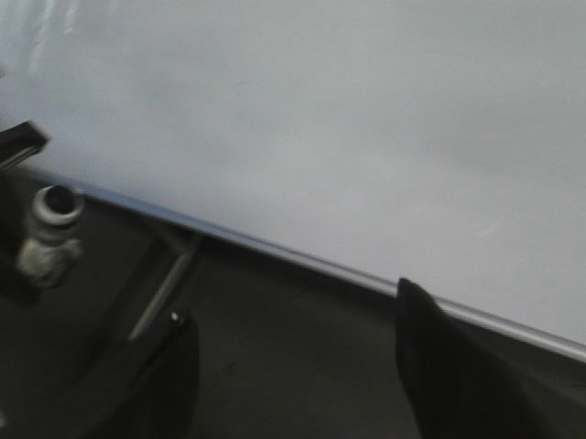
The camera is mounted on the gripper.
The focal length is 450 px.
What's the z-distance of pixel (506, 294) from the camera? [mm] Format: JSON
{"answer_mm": 408}

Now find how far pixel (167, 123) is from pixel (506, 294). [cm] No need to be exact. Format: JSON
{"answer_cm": 41}

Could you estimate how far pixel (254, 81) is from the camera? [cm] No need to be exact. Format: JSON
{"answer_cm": 46}

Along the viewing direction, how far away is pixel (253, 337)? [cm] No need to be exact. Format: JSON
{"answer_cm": 121}

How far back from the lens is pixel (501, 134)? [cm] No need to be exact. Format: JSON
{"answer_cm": 35}

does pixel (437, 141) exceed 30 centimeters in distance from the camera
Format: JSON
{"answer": true}

